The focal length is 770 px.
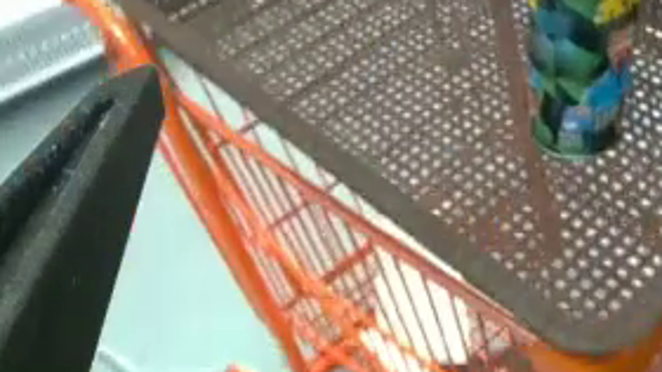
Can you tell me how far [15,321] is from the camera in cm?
8.3

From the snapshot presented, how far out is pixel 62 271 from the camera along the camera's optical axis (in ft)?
0.31

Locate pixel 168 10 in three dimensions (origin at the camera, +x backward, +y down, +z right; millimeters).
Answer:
(-627, -142, -126)

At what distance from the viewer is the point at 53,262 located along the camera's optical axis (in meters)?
0.09

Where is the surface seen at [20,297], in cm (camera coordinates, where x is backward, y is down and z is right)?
(-8.5, 1.1, -3.2)

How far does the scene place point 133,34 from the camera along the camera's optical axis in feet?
1.80

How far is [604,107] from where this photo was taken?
45.3cm

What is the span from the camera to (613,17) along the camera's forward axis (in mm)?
404

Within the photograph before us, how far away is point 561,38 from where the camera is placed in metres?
0.42

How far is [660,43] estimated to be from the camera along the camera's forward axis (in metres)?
0.54

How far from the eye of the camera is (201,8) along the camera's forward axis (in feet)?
2.15

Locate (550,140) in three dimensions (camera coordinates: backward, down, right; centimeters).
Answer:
(-49.0, -3.1, 14.4)
